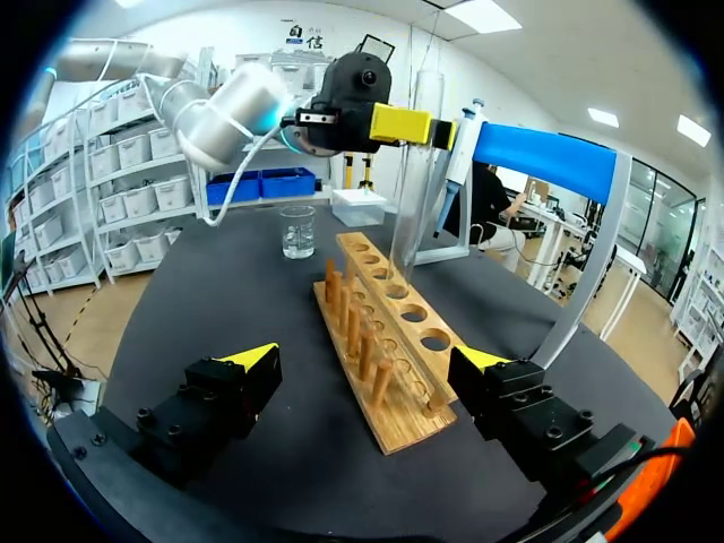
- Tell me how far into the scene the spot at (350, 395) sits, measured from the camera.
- Its depth is about 19.7cm.
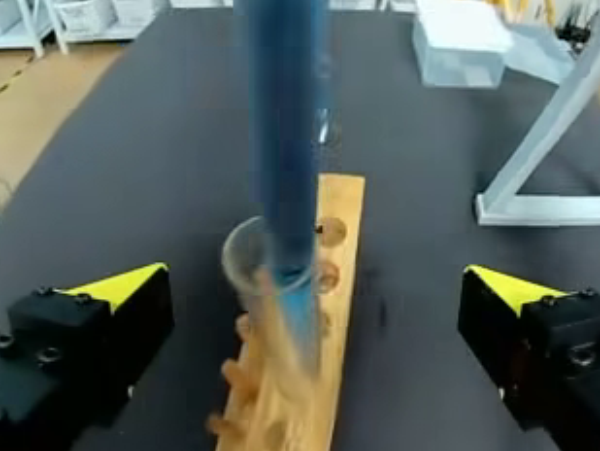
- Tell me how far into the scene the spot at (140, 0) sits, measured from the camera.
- Its depth is about 175.0cm.
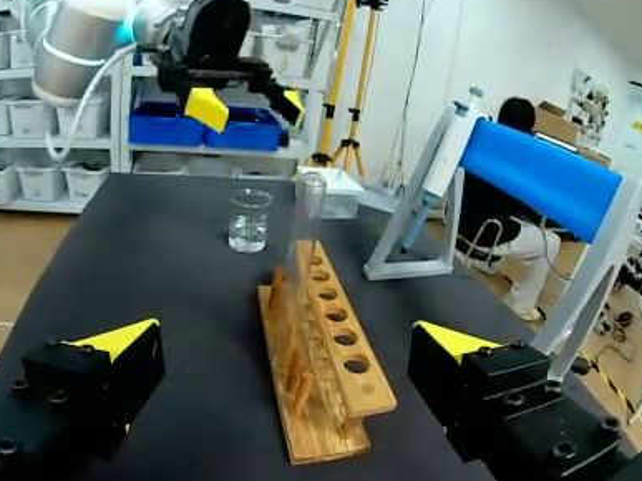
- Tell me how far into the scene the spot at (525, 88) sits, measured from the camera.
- Its depth is about 290.3cm.
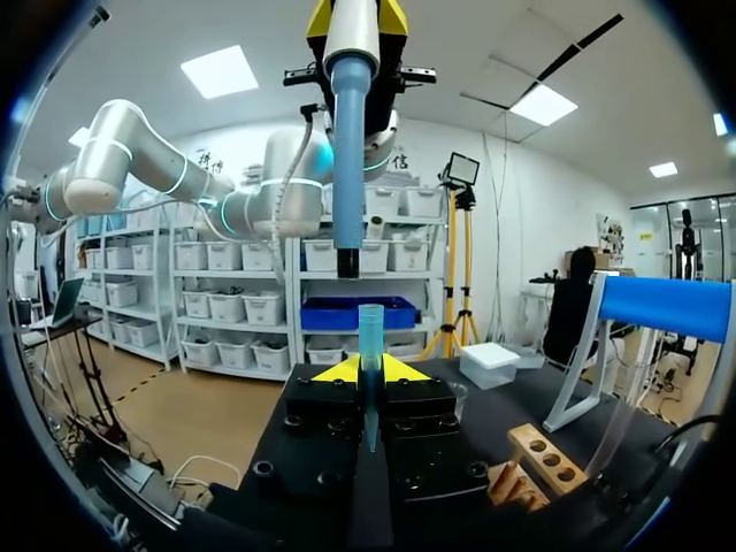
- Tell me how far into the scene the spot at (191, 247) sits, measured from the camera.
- Its depth is about 161.6cm.
